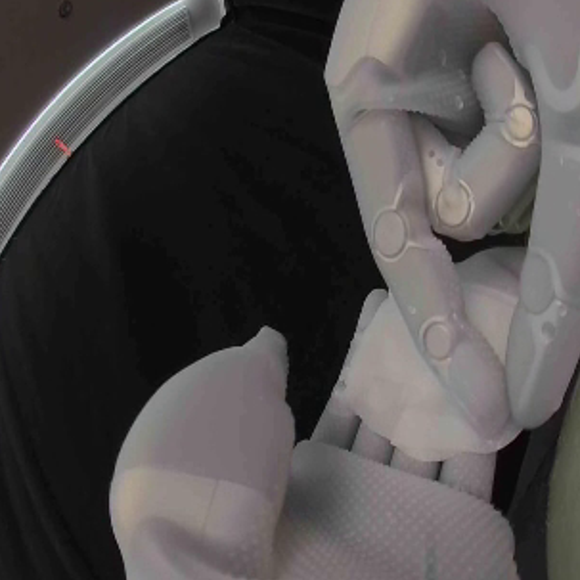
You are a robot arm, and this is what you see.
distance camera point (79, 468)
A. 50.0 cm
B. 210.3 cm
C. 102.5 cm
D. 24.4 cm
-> A. 50.0 cm
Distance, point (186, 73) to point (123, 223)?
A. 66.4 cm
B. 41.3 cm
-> A. 66.4 cm
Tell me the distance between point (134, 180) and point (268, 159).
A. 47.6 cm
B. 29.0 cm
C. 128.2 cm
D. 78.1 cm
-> A. 47.6 cm
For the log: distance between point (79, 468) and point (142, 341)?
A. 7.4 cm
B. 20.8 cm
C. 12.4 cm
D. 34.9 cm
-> D. 34.9 cm
